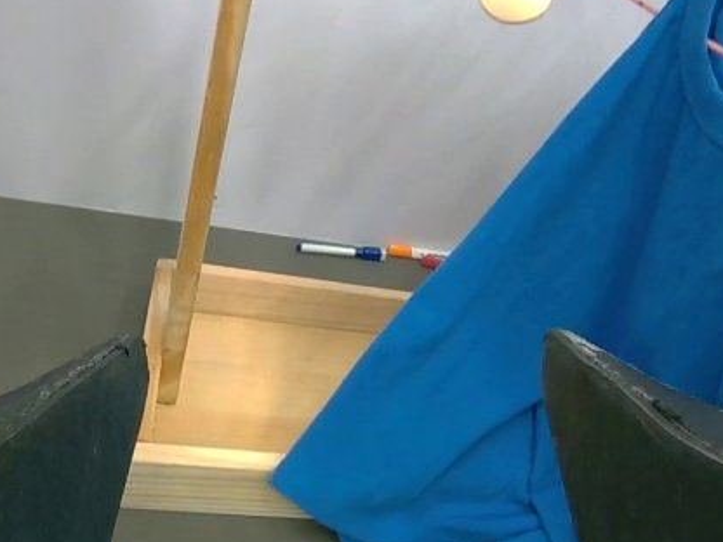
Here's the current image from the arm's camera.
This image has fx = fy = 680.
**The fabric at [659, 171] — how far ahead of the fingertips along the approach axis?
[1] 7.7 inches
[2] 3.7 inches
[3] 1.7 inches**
[1]

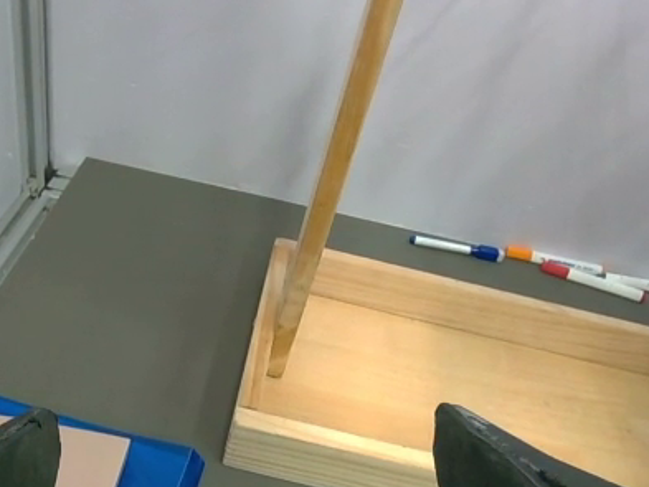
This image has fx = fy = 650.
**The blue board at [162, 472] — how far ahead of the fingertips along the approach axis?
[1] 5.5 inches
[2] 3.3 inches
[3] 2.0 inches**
[1]

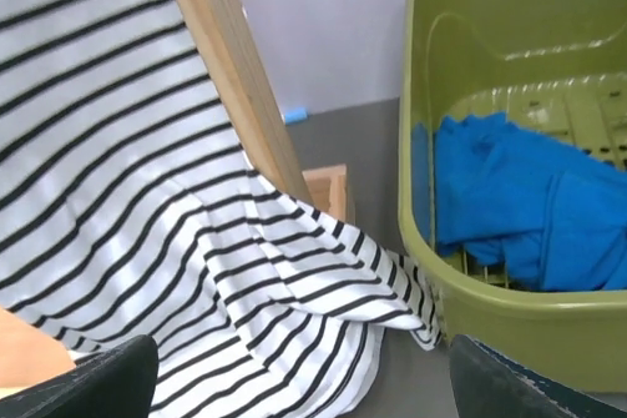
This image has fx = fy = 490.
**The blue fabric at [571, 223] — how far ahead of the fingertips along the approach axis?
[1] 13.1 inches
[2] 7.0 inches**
[2]

